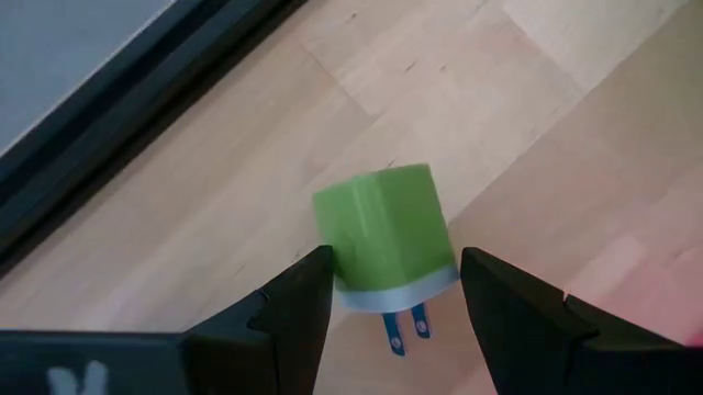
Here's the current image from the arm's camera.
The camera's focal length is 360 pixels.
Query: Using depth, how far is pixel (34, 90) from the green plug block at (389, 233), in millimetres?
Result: Roughly 144 mm in a straight line.
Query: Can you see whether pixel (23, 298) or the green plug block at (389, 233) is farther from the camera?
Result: Pixel (23, 298) sits farther back.
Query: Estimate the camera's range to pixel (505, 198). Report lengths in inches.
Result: I'd say 5.2 in.
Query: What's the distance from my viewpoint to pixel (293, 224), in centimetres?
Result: 13.3 cm or so.
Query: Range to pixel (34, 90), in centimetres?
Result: About 13.3 cm.
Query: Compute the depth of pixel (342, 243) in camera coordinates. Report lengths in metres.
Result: 0.106 m or so.
